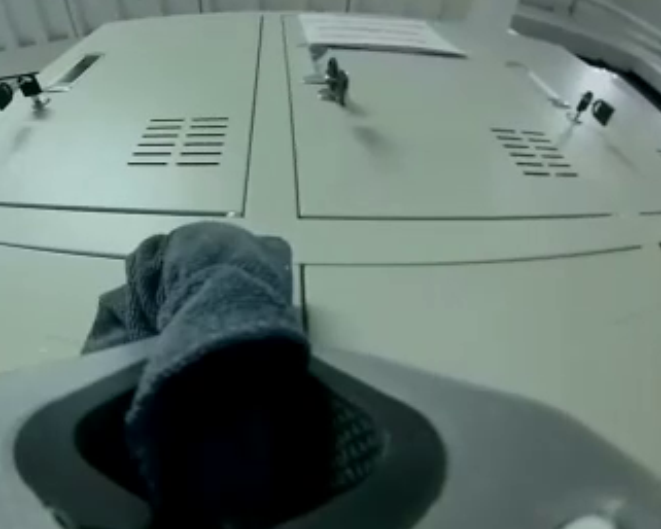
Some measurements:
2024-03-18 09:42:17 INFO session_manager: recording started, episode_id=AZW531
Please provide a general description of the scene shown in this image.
The image shows a bank of pale metal lockers, with ventilation slots and keys in the locks of several doors. In the foreground, a bluish-grey piece of fabric is at the opening of a grey device. A sheet of paper is visible near the top of the lockers.
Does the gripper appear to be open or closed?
The gripper's fingers cannot be clearly seen, so it cannot be determined whether it is open or closed.
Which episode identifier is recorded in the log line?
The recorded episode identifier is AZW531.
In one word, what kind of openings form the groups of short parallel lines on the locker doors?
Slots
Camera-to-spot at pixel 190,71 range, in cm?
25.3
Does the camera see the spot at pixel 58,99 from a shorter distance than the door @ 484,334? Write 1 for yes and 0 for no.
0
